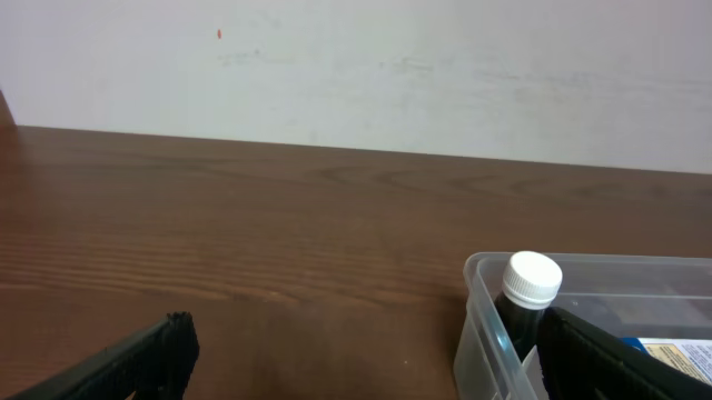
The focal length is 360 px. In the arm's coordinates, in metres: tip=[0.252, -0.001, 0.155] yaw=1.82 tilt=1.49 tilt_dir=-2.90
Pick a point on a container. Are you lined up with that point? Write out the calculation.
Container: at (641, 296)
Going straight down, the gripper lands: below the image
Gap right in the image ≈ 0.225 m
Gap up in the image ≈ 0.131 m
Image right, in the arm's axes = (cos(yaw), sin(yaw)) = (cos(1.82), sin(1.82)) = (-0.247, 0.969)
Image up, in the arm's axes = (-sin(yaw), cos(yaw)) = (-0.969, -0.247)
Move = gap right · image right + gap up · image up = 0.225 · (-0.247, 0.969) + 0.131 · (-0.969, -0.247) = (-0.183, 0.186) m
Goal = tip + move = (0.252, -0.001) + (-0.183, 0.186) = (0.069, 0.185) m
Length of the move = √((-0.183)² + 0.186²) = 0.261 m
Lined up (within 0.02 m)? 0.261 ≥ 0.02, so no
